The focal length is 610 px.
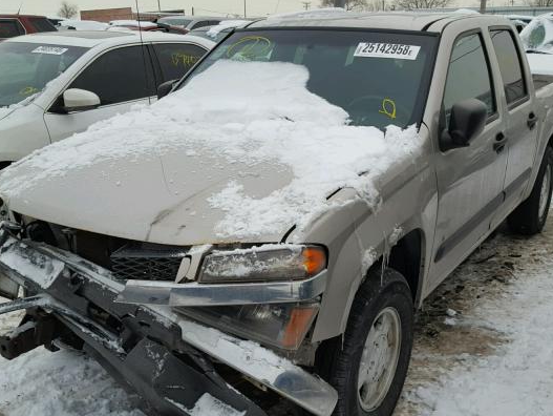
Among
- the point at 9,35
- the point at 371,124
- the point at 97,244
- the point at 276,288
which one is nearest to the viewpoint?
the point at 276,288

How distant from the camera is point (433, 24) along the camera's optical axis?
3.50 metres

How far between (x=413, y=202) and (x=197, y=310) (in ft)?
3.85

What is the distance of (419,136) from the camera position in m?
2.98

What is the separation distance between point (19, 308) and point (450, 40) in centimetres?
261

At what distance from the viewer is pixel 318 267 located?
84.9 inches

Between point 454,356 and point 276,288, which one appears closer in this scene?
point 276,288

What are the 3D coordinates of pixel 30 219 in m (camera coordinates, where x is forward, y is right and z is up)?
(2.85, -1.15, -0.05)

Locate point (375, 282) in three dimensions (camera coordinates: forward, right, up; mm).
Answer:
(2555, 410, -308)

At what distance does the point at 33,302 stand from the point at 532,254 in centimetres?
405

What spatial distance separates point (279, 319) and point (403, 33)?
203 centimetres

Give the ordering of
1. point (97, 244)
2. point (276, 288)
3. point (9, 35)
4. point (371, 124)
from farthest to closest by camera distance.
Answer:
point (9, 35)
point (371, 124)
point (97, 244)
point (276, 288)

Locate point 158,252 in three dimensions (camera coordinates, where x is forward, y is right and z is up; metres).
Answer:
(2.31, -0.45, -0.17)

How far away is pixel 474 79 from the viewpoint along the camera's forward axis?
12.2 feet

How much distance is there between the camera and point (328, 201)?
2.33 metres

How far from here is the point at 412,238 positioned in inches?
117

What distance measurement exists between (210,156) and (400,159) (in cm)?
86

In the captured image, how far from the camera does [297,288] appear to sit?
2.07 meters

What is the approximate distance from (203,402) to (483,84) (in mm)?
2698

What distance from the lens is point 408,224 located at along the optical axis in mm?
2771

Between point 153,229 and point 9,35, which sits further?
point 9,35

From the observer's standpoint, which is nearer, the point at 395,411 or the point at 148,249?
the point at 148,249

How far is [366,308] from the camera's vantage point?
2.47 metres
